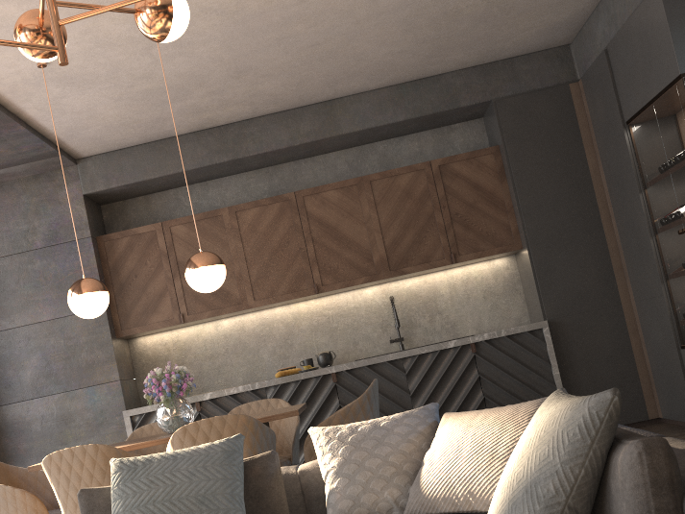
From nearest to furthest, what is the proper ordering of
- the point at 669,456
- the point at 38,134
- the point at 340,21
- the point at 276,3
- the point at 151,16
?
the point at 669,456, the point at 151,16, the point at 276,3, the point at 340,21, the point at 38,134

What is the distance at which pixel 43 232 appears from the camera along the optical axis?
6.86m

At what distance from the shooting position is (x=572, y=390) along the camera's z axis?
663cm

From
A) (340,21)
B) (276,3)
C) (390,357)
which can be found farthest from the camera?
(390,357)

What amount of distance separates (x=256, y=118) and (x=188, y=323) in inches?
69.5

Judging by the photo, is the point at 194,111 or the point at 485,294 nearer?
the point at 194,111

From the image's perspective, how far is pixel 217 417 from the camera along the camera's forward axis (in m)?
3.91

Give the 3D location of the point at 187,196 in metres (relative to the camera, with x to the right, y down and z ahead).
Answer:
(-1.35, -0.53, 7.38)

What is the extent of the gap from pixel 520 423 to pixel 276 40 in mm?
3488

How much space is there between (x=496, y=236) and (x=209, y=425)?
12.1 feet

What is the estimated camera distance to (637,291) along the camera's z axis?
6.54 metres

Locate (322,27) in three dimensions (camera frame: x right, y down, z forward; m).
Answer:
(-0.13, -1.44, 5.49)

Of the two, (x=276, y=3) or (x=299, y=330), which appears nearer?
(x=276, y=3)

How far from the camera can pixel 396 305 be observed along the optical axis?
285 inches

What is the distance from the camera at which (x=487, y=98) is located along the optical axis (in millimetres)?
6948

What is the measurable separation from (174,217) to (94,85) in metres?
1.99

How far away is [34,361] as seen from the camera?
673cm

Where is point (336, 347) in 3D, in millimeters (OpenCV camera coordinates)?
(-50, 770, 7201)

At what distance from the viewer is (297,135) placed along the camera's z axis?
6934 mm

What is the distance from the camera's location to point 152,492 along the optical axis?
2.94 metres

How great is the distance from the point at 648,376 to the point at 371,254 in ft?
7.69

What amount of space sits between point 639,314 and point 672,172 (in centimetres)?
141
